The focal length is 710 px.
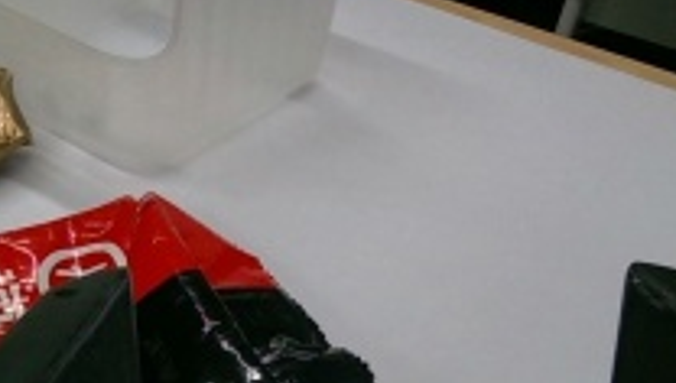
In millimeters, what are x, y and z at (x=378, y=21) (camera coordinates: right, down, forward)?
(24, -101, 437)

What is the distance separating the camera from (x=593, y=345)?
235 millimetres

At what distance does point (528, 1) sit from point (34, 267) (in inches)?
73.60

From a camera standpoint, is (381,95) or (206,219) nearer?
(206,219)

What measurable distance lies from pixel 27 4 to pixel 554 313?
0.911 feet

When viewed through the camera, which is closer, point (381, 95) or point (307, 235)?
point (307, 235)

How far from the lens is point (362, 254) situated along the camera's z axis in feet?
0.845

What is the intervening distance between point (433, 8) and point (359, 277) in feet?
0.883

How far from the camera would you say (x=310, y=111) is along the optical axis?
33.8 centimetres

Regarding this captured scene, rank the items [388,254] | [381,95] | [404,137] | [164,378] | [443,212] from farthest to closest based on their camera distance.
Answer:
[381,95]
[404,137]
[443,212]
[388,254]
[164,378]

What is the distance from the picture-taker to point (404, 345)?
22.4 centimetres

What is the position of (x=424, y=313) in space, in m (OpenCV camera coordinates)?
(0.029, 0.042, 0.237)

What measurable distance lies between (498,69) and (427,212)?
5.93 inches

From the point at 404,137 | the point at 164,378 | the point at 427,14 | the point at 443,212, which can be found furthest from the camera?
the point at 427,14

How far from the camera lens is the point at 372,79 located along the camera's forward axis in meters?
0.373

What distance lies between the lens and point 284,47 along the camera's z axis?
311 mm

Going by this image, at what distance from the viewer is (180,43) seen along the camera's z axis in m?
0.247

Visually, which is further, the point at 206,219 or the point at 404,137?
the point at 404,137

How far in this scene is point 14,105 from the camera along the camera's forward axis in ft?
0.886

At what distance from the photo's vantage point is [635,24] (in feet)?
5.497

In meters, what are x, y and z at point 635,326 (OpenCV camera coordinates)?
(0.039, 0.018, 0.093)

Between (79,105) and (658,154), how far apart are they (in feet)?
0.872

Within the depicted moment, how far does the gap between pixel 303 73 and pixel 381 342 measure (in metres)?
0.159
